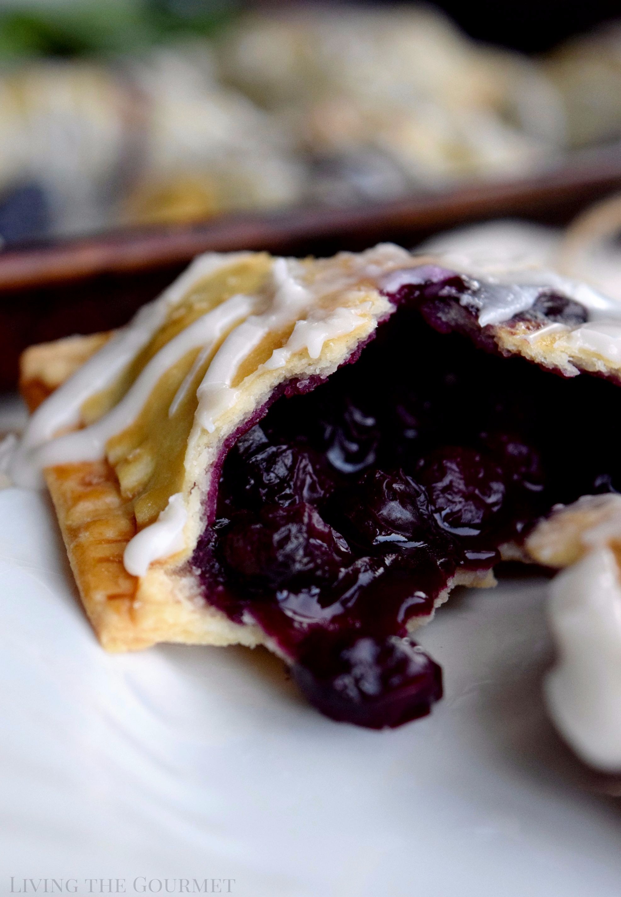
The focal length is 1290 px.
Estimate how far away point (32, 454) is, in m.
0.129
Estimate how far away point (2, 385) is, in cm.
17.1
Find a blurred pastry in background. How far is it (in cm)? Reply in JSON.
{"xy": [394, 92], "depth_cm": 30.6}
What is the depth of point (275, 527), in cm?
11.5
